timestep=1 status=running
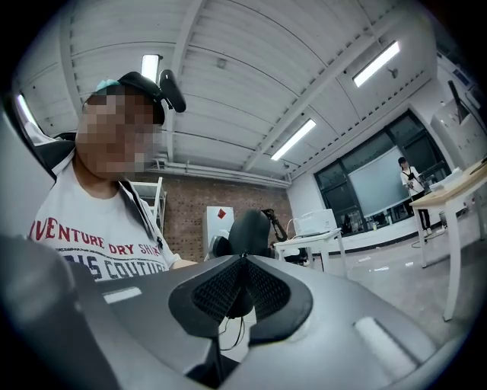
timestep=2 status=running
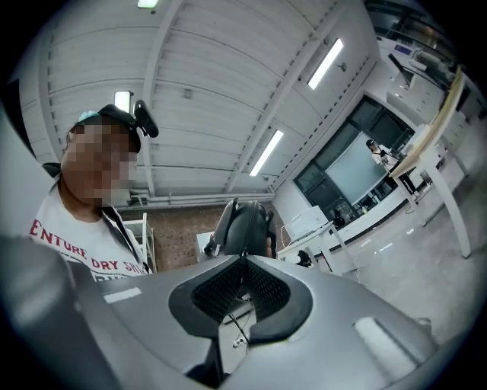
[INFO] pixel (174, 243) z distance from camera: 213 centimeters
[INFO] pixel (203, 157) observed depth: 228 centimeters
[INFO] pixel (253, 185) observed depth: 377 centimeters
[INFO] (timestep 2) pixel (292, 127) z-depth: 238 centimeters
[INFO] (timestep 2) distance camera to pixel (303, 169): 345 centimeters
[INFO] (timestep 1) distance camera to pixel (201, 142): 229 centimeters
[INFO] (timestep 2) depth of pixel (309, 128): 255 centimeters
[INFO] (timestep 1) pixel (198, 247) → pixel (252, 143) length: 261 centimeters
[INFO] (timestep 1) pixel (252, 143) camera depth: 252 centimeters
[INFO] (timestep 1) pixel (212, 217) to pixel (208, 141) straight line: 163 centimeters
